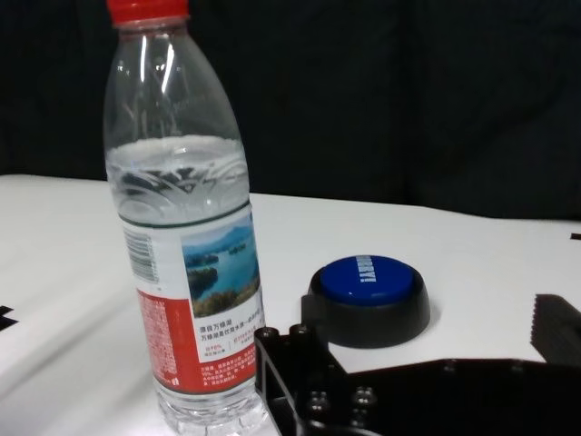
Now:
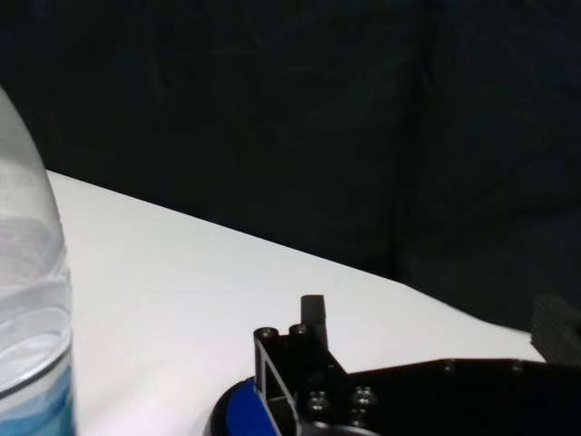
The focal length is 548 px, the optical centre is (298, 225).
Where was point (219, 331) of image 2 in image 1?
[288, 257]
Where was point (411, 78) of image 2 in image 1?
[397, 38]
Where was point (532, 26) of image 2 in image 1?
out of view
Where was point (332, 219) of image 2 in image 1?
[353, 167]
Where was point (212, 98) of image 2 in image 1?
[240, 88]
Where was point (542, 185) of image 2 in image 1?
[513, 99]
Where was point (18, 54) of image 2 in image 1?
[69, 86]
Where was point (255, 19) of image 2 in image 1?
[265, 17]
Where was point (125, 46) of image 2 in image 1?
hidden
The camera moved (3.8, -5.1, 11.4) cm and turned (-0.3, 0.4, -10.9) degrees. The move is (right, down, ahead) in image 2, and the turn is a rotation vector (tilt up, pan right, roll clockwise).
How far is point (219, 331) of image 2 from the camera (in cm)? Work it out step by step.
In image 1: (288, 257)
Lens distortion: small
Corrected for the turn = (288, 257) rotated by (0.3, -0.4, 10.9) degrees = (279, 251)
Disparity in y = 251 - 331 = -80 px
Pixels from centre = 251 - 225 = 26 px
Depth = (focal length × move down - pixels from centre × move ahead) / disparity = (548 × (-5.1) - 26 × 11.4) / (-80) = (-2794.8 - 296.4) / (-80) = -3091.2 / (-80) = 38.6 cm
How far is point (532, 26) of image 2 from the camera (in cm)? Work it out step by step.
In image 1: out of view, so can't triangulate
Depth ≈ 36.9 cm
